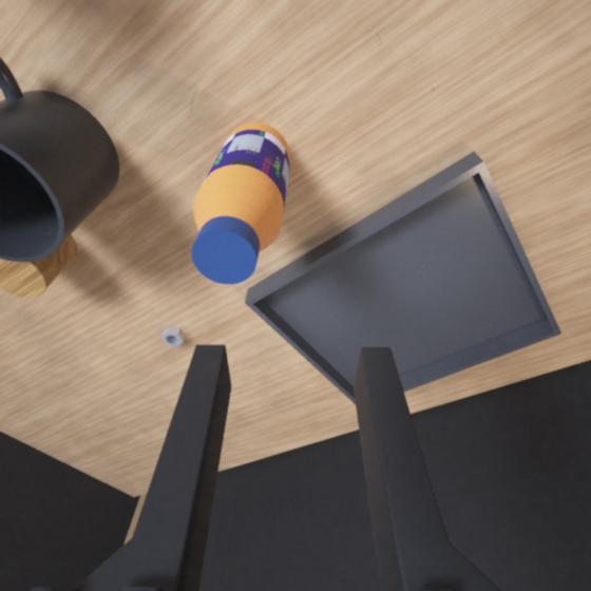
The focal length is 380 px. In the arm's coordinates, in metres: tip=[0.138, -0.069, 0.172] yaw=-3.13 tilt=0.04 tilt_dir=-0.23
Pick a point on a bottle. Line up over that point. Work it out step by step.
Bottle: at (241, 204)
Spot straight below the gripper: (306, 144)
Error right in the picture ~ -0.030 m
Error up in the picture ~ 0.005 m (measured in the arm's xy plane; from this camera angle, the point appears below the landing spot)
Picture right, in the arm's axes = (cos(yaw), sin(yaw)) = (cos(-3.13), sin(-3.13)) = (-1.000, -0.012)
Picture up, in the arm's axes = (-sin(yaw), cos(yaw)) = (0.012, -1.000)
Move = error right * picture right + error up * picture up = -0.030 * (-1.000, -0.012) + 0.005 * (0.012, -1.000) = (0.030, -0.005) m
Goal = tip + move = (0.138, -0.069) + (0.030, -0.005) = (0.168, -0.074) m
Length of the move = sqrt(0.030**2 + (-0.005)**2) = 0.030 m
Lined up to begin with (within 0.02 m)? 0.030 >= 0.02, so no
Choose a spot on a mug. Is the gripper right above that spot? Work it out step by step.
Mug: at (58, 164)
Spot straight below the gripper: (306, 144)
Error right in the picture ~ -0.140 m
Error up in the picture ~ 0.006 m (measured in the arm's xy plane; from this camera angle, the point appears below the landing spot)
Picture right, in the arm's axes = (cos(yaw), sin(yaw)) = (cos(-3.13), sin(-3.13)) = (-1.000, -0.012)
Picture up, in the arm's axes = (-sin(yaw), cos(yaw)) = (0.012, -1.000)
Move = error right * picture right + error up * picture up = -0.140 * (-1.000, -0.012) + 0.006 * (0.012, -1.000) = (0.140, -0.004) m
Goal = tip + move = (0.138, -0.069) + (0.140, -0.004) = (0.278, -0.073) m
Length of the move = sqrt(0.140**2 + (-0.004)**2) = 0.140 m
Lined up (within 0.02 m)? 0.140 >= 0.02, so no
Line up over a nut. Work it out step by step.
Nut: at (170, 338)
Spot straight below the gripper: (306, 144)
Error right in the picture ~ -0.133 m
Error up in the picture ~ -0.198 m
Picture right, in the arm's axes = (cos(yaw), sin(yaw)) = (cos(-3.13), sin(-3.13)) = (-1.000, -0.012)
Picture up, in the arm's axes = (-sin(yaw), cos(yaw)) = (0.012, -1.000)
Move = error right * picture right + error up * picture up = -0.133 * (-1.000, -0.012) + (-0.198) * (0.012, -1.000) = (0.131, 0.200) m
Goal = tip + move = (0.138, -0.069) + (0.131, 0.200) = (0.269, 0.131) m
Length of the move = sqrt(0.131**2 + 0.200**2) = 0.239 m
Lined up to begin with (within 0.02 m)? 0.239 >= 0.02, so no
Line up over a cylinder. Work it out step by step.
Cylinder: at (36, 271)
Spot straight below the gripper: (306, 144)
Error right in the picture ~ -0.198 m
Error up in the picture ~ -0.083 m
Picture right, in the arm's axes = (cos(yaw), sin(yaw)) = (cos(-3.13), sin(-3.13)) = (-1.000, -0.012)
Picture up, in the arm's axes = (-sin(yaw), cos(yaw)) = (0.012, -1.000)
Move = error right * picture right + error up * picture up = -0.198 * (-1.000, -0.012) + (-0.083) * (0.012, -1.000) = (0.197, 0.085) m
Goal = tip + move = (0.138, -0.069) + (0.197, 0.085) = (0.335, 0.016) m
Length of the move = sqrt(0.197**2 + 0.085**2) = 0.215 m
Lined up to begin with (within 0.02 m)? 0.215 >= 0.02, so no
